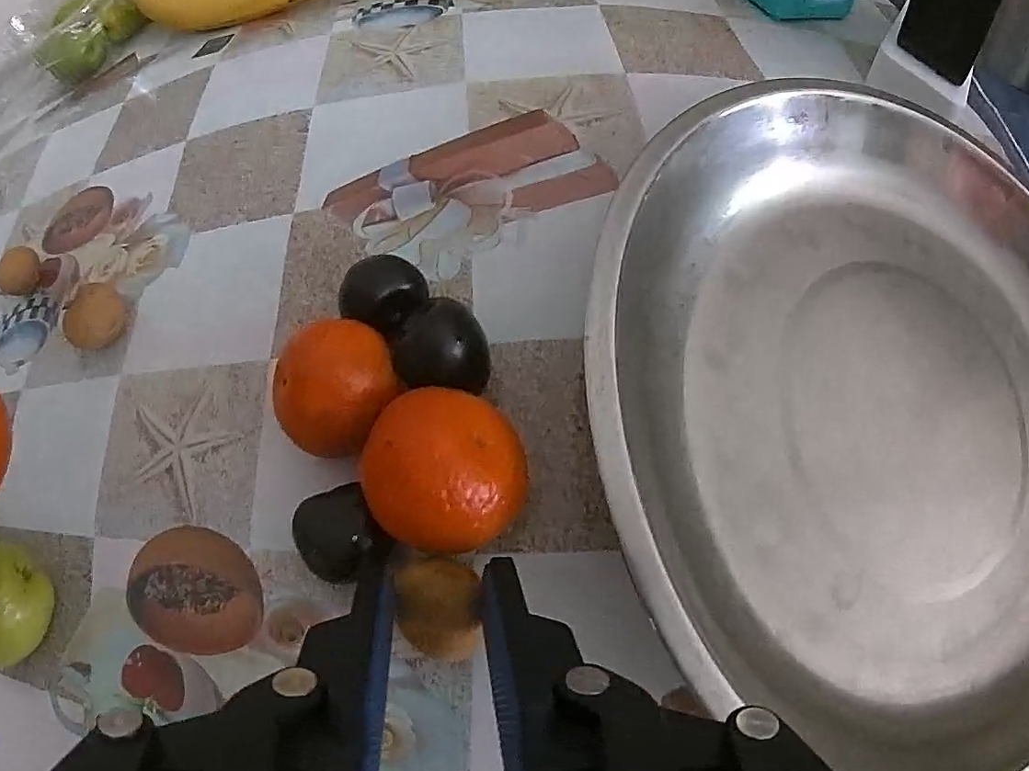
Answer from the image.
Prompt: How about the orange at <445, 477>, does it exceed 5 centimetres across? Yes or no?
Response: no

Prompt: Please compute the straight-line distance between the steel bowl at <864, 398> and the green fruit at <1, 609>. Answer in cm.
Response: 28.5 centimetres

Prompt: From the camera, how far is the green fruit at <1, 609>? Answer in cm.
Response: 14.0 centimetres

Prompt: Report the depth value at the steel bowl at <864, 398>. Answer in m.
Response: 0.136 metres

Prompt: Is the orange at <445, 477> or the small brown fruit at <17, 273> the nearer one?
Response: the orange

